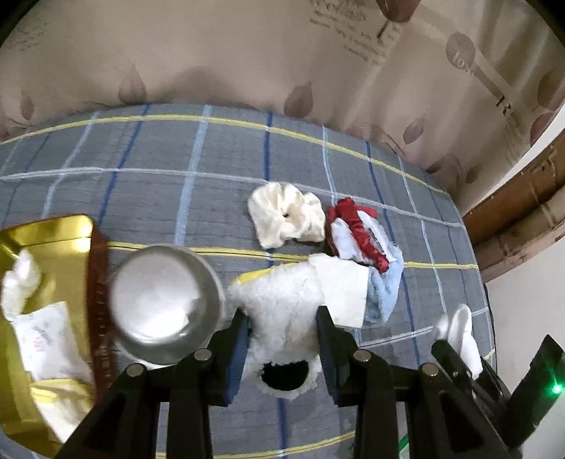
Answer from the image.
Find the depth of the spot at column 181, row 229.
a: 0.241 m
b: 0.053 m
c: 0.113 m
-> a
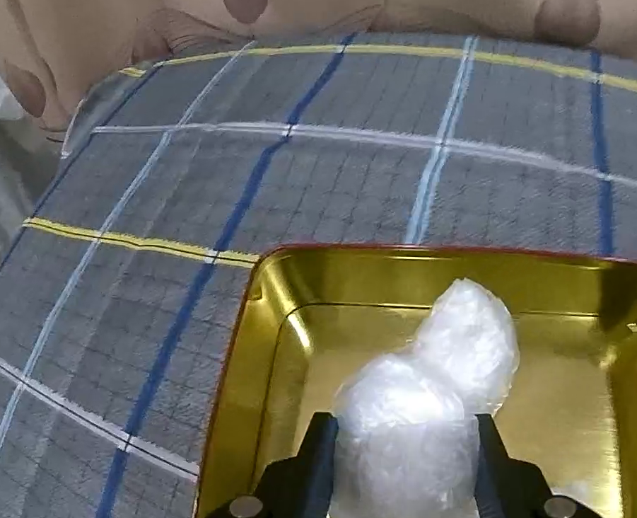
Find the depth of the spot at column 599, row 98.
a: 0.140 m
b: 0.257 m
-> b
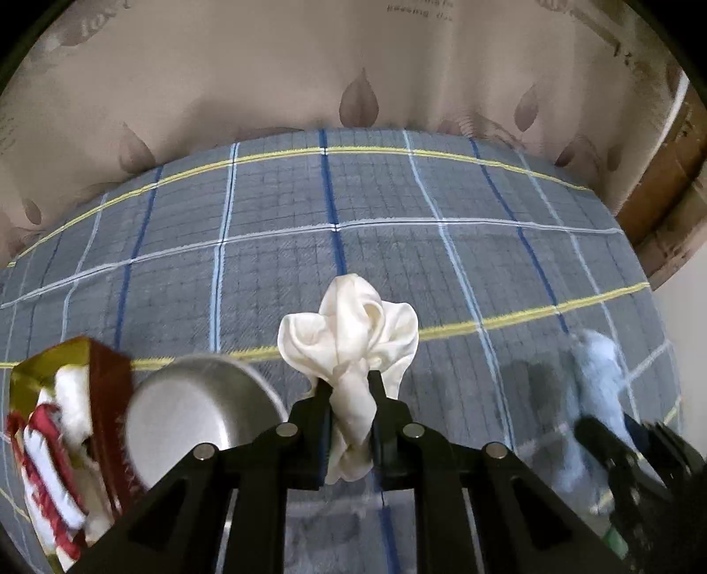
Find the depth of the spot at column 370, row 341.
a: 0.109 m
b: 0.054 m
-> a
